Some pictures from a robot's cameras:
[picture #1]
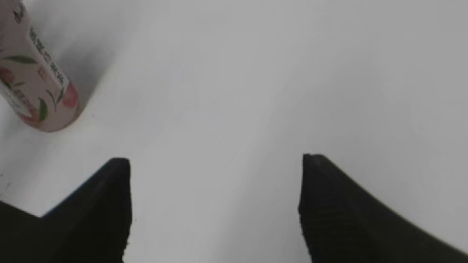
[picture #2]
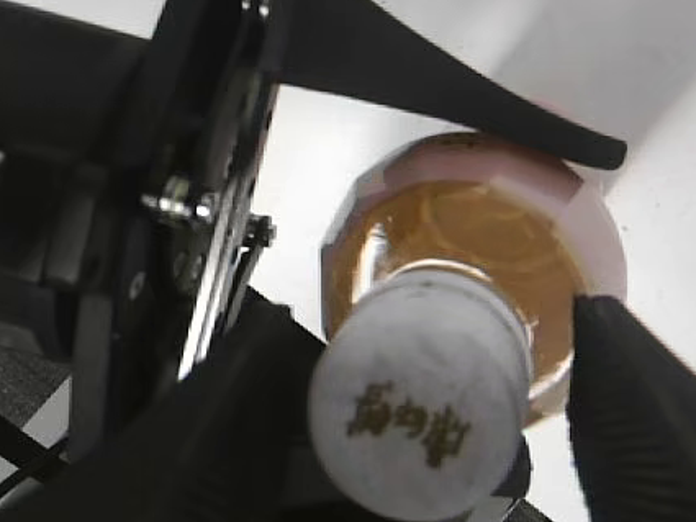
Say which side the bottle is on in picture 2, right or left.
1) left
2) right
2)
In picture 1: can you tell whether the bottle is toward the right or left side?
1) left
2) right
1)
